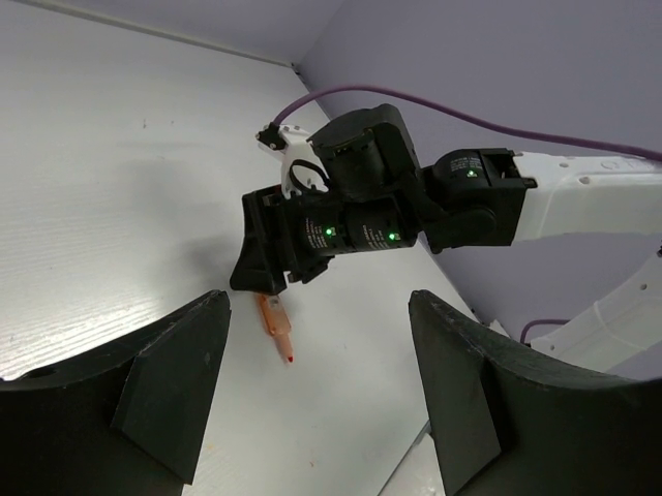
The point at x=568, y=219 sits 31.6 centimetres from the camera.
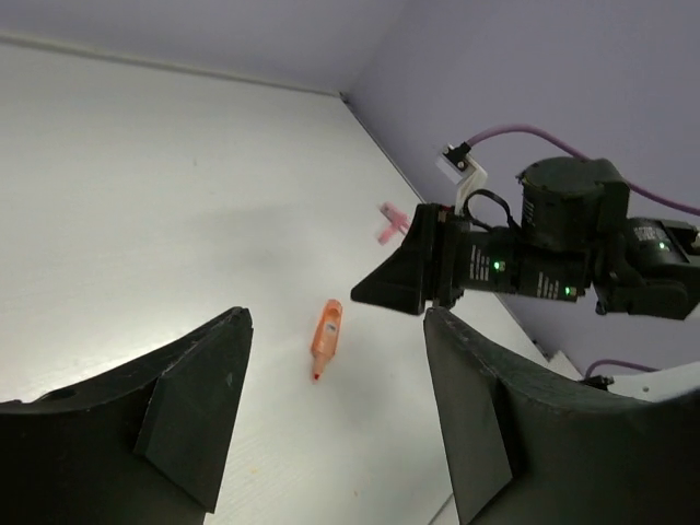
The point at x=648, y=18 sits 63.3 centimetres from the camera.
